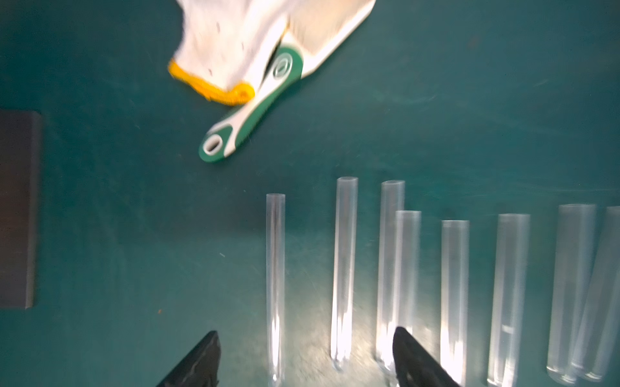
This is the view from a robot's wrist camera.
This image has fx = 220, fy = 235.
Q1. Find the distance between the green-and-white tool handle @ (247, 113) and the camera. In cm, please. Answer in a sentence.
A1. Its depth is about 16.2 cm.

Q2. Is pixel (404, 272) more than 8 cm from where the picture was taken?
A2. yep

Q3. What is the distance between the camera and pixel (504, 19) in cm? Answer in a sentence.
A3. Its depth is about 18.9 cm.

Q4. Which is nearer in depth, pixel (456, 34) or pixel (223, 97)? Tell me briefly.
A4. Pixel (223, 97), by the look of it.

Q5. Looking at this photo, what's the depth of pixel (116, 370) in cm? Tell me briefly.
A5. Close to 17.0 cm.

